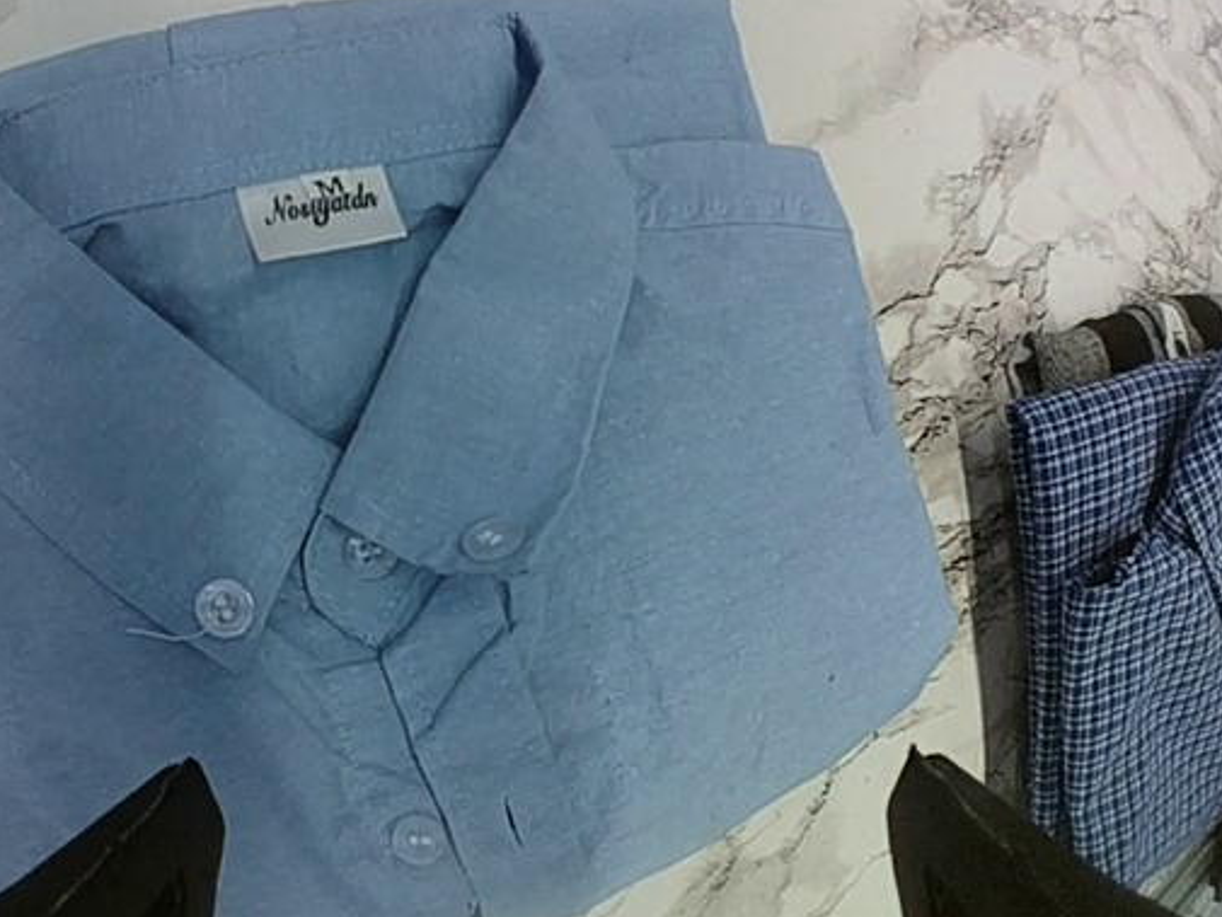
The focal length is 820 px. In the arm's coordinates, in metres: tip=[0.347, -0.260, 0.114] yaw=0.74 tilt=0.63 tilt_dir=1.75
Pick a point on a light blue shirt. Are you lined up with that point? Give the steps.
Light blue shirt: pixel (514, 511)
Where the gripper would land if lowered straight down: (427, 682)
Gap right in the image ≈ 0.015 m
Gap up in the image ≈ 0.037 m
Image right, in the arm's axes = (cos(yaw), sin(yaw)) = (cos(0.74), sin(0.74)) = (0.738, 0.674)
Image up, in the arm's axes = (-sin(yaw), cos(yaw)) = (-0.674, 0.738)
Move = gap right * image right + gap up * image up = 0.015 * (0.738, 0.674) + 0.037 * (-0.674, 0.738) = (-0.014, 0.037) m
New position = tip + move = (0.347, -0.260) + (-0.014, 0.037) = (0.333, -0.223) m
Length of the move = sqrt((-0.014)^2 + 0.037^2) = 0.040 m
Lined up (within 0.02 m)? 0.040 >= 0.02, so no
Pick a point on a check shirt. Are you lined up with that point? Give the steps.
Check shirt: pixel (1157, 514)
Where the gripper would land if lowered straight down: (427, 682)
Gap right in the image ≈ 0.237 m
Gap up in the image ≈ 0.022 m
Image right, in the arm's axes = (cos(yaw), sin(yaw)) = (cos(0.74), sin(0.74)) = (0.738, 0.674)
Image up, in the arm's axes = (-sin(yaw), cos(yaw)) = (-0.674, 0.738)
Move = gap right * image right + gap up * image up = 0.237 * (0.738, 0.674) + 0.022 * (-0.674, 0.738) = (0.160, 0.176) m
New position = tip + move = (0.347, -0.260) + (0.160, 0.176) = (0.507, -0.084) m
Length of the move = sqrt(0.160^2 + 0.176^2) = 0.238 m
Lined up (within 0.02 m)? 0.238 >= 0.02, so no
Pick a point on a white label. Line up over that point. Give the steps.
White label: pixel (320, 211)
Where the gripper would land if lowered straight down: (427, 682)
Gap right in the image ≈ -0.023 m
Gap up in the image ≈ 0.098 m
Image right, in the arm's axes = (cos(yaw), sin(yaw)) = (cos(0.74), sin(0.74)) = (0.738, 0.674)
Image up, in the arm's axes = (-sin(yaw), cos(yaw)) = (-0.674, 0.738)
Move = gap right * image right + gap up * image up = -0.023 * (0.738, 0.674) + 0.098 * (-0.674, 0.738) = (-0.083, 0.057) m
New position = tip + move = (0.347, -0.260) + (-0.083, 0.057) = (0.264, -0.203) m
Length of the move = sqrt((-0.083)^2 + 0.057^2) = 0.101 m
Lined up to begin with (within 0.02 m)? 0.101 >= 0.02, so no
